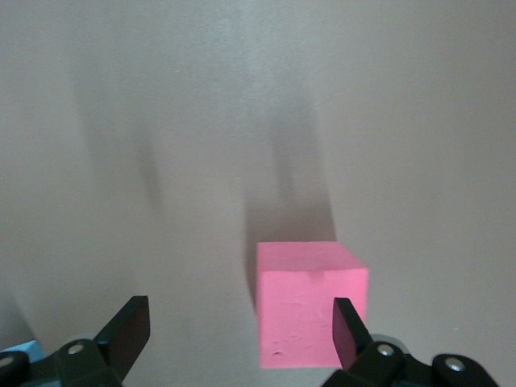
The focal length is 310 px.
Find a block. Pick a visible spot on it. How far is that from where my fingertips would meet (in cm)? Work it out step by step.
Where the fingertips would meet: pixel (240, 315), depth ≈ 16.4 cm
Block: pixel (301, 276), depth ≈ 17.4 cm
Forward = object depth - fingertip depth = 17.4 - 16.4 = 1.0 cm
Right of the fingertips ≈ 3.3 cm
Down from the fingertips ≈ -1.8 cm
Straight-line distance = √(forward² + right² + down²) = √(1.0² + 3.3² + (-1.8)²) = 3.9 cm
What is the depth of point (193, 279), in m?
0.23
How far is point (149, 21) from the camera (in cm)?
21.0
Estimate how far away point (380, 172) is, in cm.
22.9
